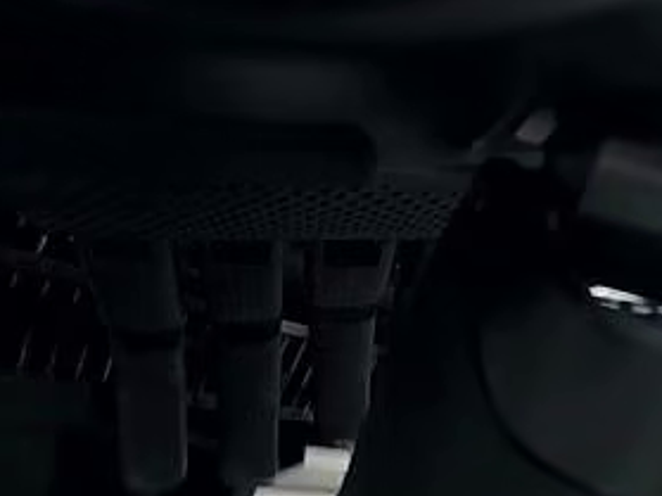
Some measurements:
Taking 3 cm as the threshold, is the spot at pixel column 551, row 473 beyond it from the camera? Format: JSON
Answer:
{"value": true}
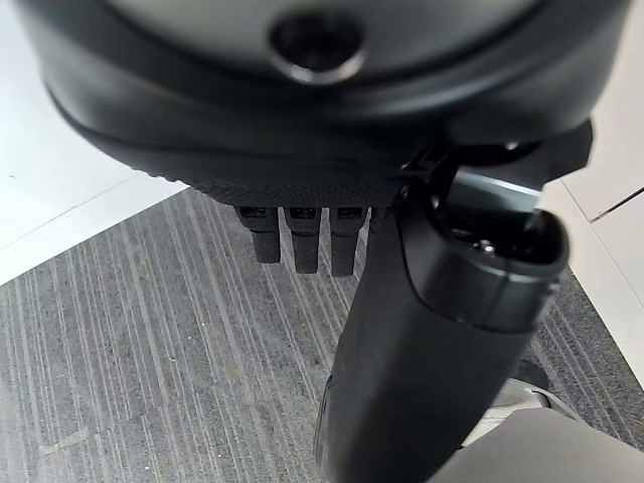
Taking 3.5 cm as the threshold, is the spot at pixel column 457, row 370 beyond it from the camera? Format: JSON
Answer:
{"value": true}
